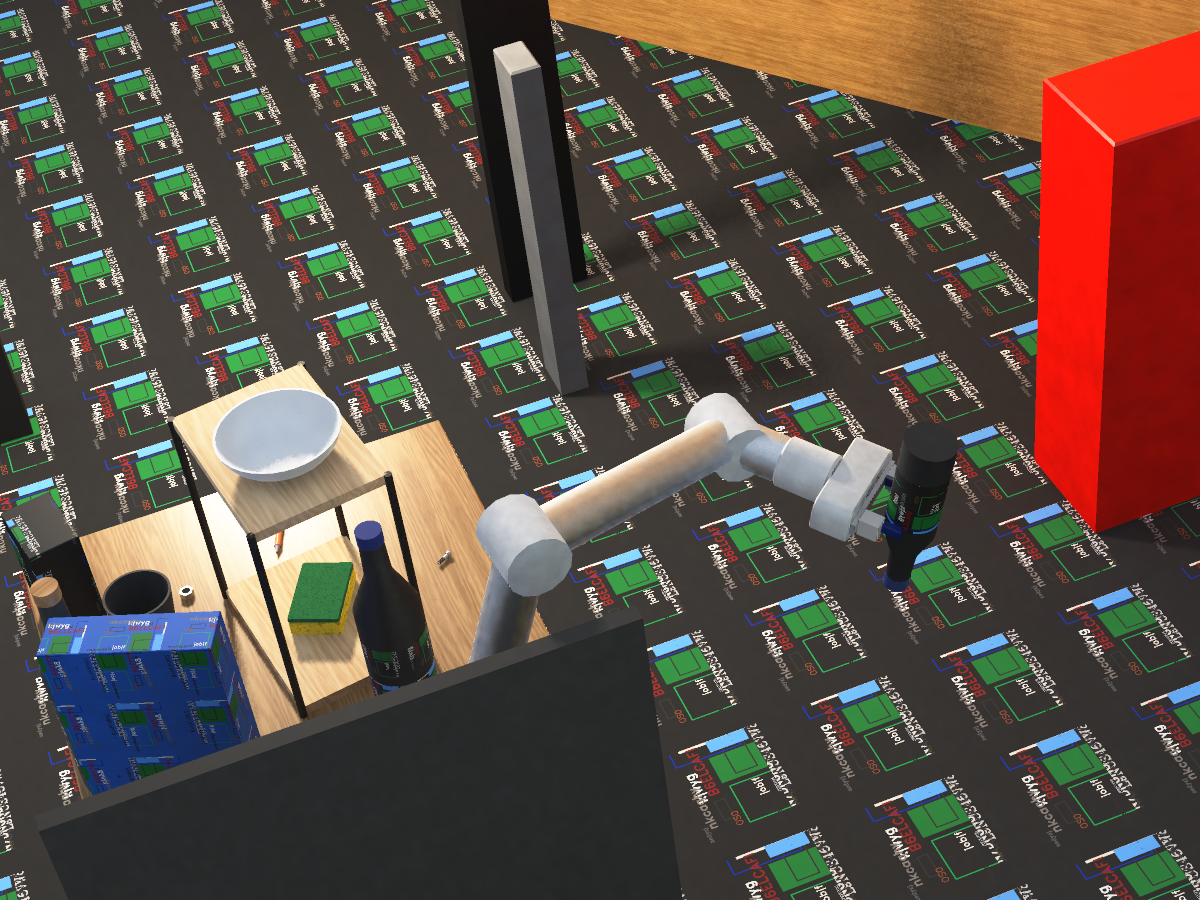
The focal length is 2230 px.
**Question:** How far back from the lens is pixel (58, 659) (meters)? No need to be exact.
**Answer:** 2.3 meters

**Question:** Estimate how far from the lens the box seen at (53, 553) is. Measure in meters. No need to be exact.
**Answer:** 2.6 meters

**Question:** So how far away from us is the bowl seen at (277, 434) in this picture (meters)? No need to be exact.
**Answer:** 2.5 meters

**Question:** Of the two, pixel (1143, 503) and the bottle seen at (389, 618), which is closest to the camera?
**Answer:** The bottle seen at (389, 618)

